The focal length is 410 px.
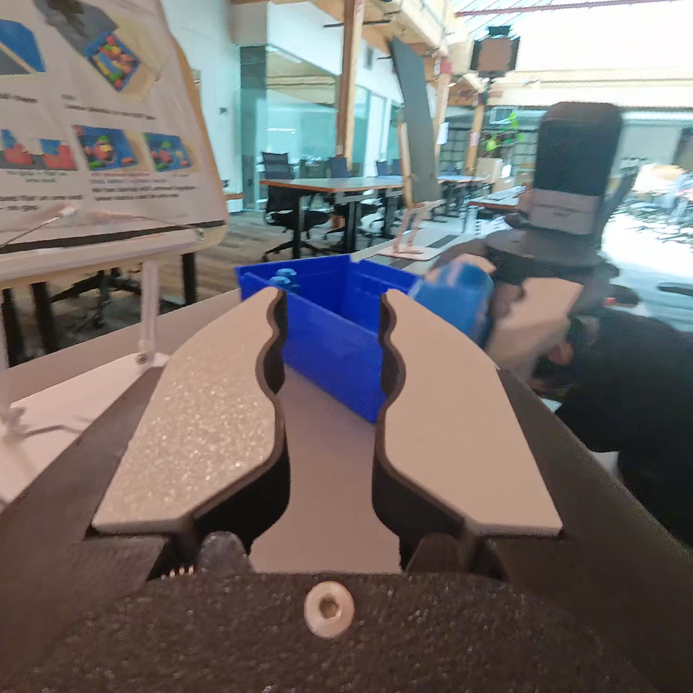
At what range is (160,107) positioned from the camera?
15.31 inches

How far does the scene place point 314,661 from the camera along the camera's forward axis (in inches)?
1.85

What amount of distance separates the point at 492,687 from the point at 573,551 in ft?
0.081

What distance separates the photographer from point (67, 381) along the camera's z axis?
0.444 metres

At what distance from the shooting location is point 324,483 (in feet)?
1.134

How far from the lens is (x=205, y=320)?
0.642 m

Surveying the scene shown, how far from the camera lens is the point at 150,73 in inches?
15.00

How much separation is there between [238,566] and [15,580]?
2.9cm

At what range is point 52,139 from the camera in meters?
0.305

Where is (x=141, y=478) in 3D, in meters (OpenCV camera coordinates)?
(-0.034, 0.021, 0.068)

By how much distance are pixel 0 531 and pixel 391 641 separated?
57mm

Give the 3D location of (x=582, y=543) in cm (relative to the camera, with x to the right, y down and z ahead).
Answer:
(3.4, 2.8, 6.3)

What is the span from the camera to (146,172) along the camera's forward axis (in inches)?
14.66

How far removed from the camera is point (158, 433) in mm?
76

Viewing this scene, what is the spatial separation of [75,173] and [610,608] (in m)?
0.404

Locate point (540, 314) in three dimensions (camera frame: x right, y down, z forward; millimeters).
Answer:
(96, -18, 209)

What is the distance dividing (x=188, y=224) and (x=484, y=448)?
0.406m
